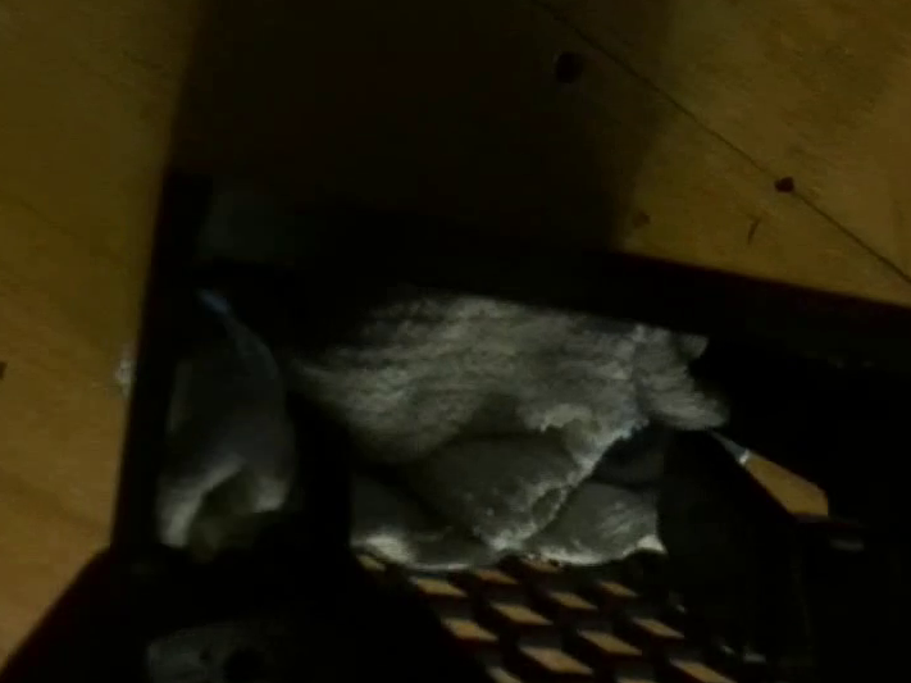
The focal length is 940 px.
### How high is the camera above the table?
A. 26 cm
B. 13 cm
A

